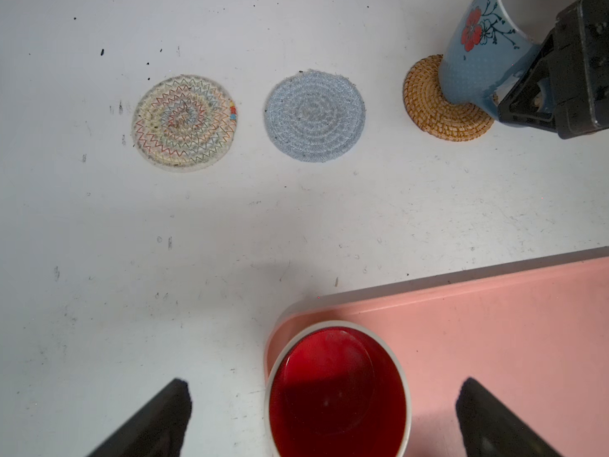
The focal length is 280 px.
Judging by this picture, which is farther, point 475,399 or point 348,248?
point 348,248

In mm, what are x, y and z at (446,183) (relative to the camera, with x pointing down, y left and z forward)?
(-44, -148, 284)

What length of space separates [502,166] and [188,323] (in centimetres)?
34.5

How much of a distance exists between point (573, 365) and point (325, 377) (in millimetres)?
221

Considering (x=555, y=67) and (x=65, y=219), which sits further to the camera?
(x=65, y=219)

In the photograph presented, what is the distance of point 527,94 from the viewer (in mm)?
222

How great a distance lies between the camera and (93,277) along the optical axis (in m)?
0.262

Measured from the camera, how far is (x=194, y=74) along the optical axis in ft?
1.059

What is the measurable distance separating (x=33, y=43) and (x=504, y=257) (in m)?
0.548

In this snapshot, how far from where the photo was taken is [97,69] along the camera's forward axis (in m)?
0.324

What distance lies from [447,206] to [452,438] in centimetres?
19.2

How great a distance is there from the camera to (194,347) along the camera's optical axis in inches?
9.64

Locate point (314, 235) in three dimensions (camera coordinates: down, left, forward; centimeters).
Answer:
(0.7, -1.1, 27.0)

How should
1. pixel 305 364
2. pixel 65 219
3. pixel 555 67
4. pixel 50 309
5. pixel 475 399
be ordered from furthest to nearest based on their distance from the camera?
1. pixel 65 219
2. pixel 50 309
3. pixel 305 364
4. pixel 555 67
5. pixel 475 399

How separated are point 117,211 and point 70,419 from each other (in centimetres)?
16.4

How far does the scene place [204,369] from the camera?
0.788 ft

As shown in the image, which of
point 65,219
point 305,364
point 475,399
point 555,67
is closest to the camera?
point 475,399

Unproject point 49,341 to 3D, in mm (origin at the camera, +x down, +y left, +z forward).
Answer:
(89, 213, 248)

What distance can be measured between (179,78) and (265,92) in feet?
0.301

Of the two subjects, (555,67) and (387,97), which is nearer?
(555,67)

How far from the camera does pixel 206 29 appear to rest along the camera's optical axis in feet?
1.115

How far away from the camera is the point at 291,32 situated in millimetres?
339

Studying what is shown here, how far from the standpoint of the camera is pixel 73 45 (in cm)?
33.3
